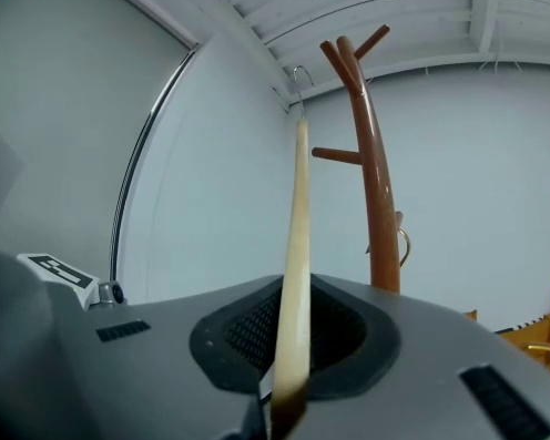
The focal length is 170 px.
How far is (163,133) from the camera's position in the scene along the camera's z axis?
62.2 centimetres

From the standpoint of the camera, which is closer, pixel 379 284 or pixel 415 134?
pixel 379 284

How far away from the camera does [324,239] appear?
1.221 metres

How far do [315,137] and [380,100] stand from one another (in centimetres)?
68.9

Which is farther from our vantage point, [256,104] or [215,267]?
[256,104]

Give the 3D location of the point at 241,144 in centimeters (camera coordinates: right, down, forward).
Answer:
(-22.9, -48.2, 101.4)

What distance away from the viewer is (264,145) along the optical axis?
3.961 ft

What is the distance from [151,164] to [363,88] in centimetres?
76.9

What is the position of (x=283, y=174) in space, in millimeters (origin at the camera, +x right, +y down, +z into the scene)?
(68, -393, 1412)

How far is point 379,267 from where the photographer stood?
16.1 cm

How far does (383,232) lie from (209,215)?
81.2 centimetres

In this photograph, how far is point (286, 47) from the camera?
1015 millimetres

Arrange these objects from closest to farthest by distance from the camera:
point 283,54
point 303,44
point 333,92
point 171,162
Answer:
1. point 171,162
2. point 303,44
3. point 283,54
4. point 333,92

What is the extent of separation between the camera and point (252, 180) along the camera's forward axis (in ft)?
3.597

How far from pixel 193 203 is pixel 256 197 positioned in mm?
456

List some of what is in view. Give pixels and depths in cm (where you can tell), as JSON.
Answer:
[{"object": "stand", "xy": [377, 192], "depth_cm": 17.2}, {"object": "hanger", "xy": [297, 246]}]

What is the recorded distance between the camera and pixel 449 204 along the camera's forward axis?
721mm

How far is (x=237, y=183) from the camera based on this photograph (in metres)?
0.992
